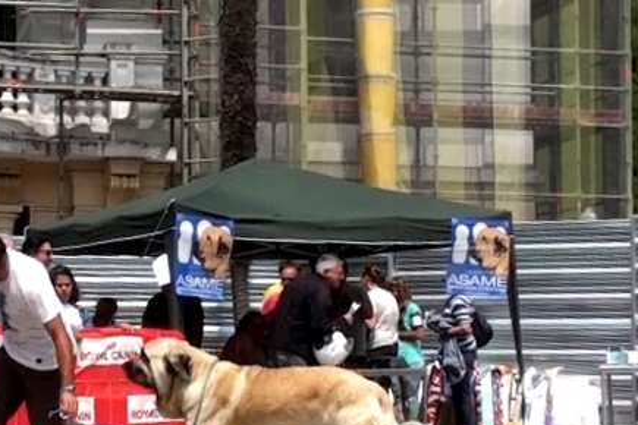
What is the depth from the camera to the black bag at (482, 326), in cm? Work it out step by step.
Opposite edges: (476, 309), (486, 345)
Real size parallel to the image plane ~ 36.1 cm
Apparent size = sqrt((486 - 476)**2 + (345 - 309)**2) = 37 px
Focal length ~ 1980 px
Depth = focal length * real size / apparent size = 1980 * 36.1 / 37 = 1931.8 cm
